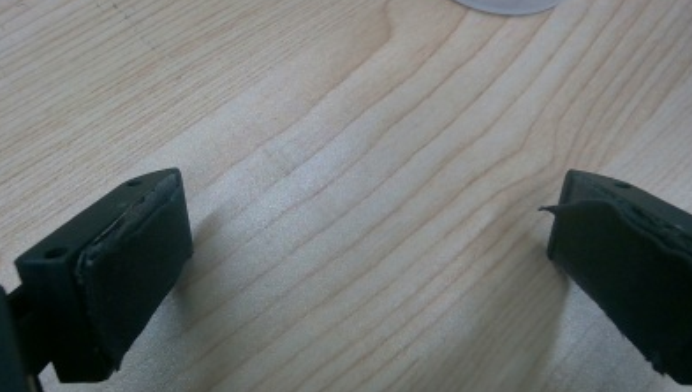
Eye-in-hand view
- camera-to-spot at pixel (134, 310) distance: 66 millimeters
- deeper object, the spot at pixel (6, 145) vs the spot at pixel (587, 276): the spot at pixel (6, 145)
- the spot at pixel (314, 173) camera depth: 104 millimeters
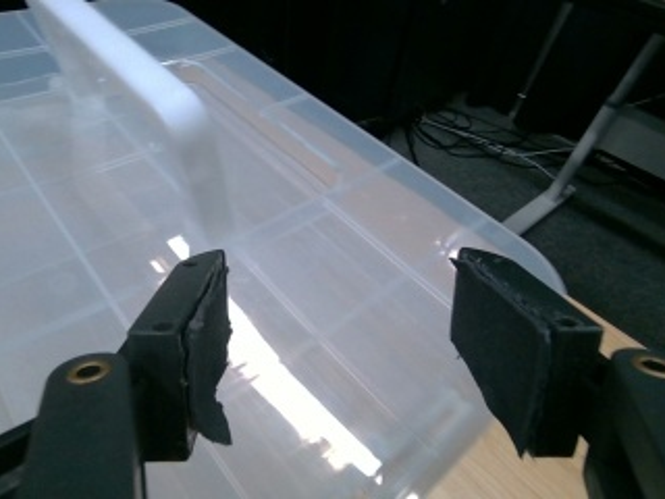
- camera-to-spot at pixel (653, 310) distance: 1380 millimeters
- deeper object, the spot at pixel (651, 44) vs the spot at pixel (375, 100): the spot at pixel (375, 100)
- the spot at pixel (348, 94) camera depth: 1661 millimeters
